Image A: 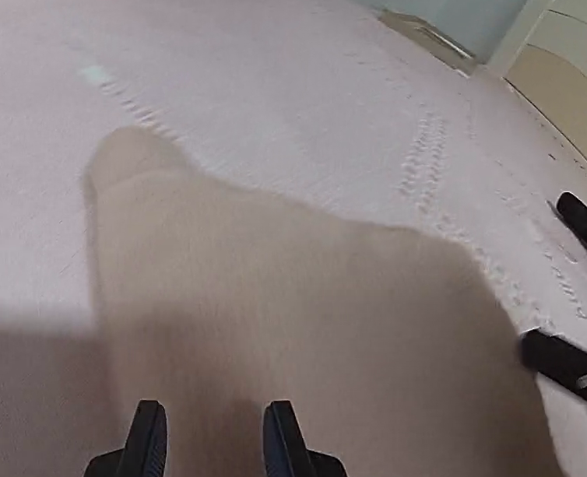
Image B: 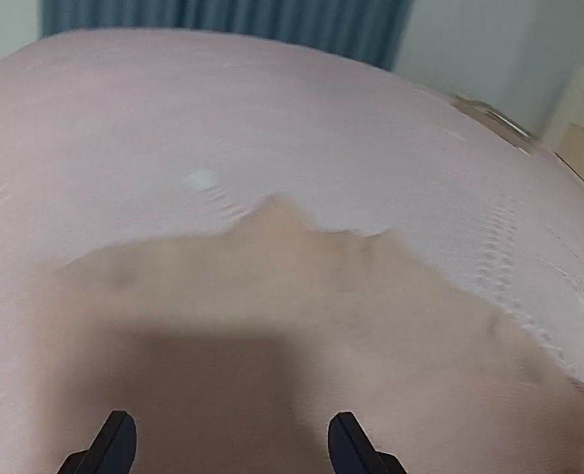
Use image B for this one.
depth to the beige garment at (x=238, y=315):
0.217 metres
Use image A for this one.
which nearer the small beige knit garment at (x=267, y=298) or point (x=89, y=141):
The small beige knit garment at (x=267, y=298)
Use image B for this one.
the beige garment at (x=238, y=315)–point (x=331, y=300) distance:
0.069 metres
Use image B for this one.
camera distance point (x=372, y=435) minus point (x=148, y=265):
-0.064 metres
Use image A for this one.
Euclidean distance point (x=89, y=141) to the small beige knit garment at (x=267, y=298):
0.180 metres
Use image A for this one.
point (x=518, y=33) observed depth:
1.685 metres
